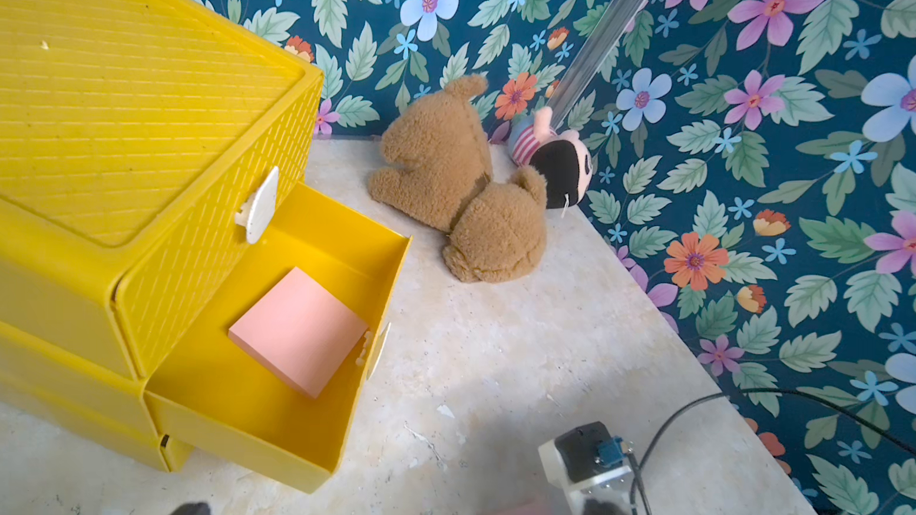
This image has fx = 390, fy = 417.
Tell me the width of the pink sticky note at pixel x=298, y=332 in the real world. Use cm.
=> 7.5 cm
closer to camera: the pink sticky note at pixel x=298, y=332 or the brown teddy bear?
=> the pink sticky note
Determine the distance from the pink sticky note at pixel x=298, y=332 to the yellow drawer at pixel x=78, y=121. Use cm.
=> 17.0 cm
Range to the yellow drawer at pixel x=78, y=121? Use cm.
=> 16.5 cm
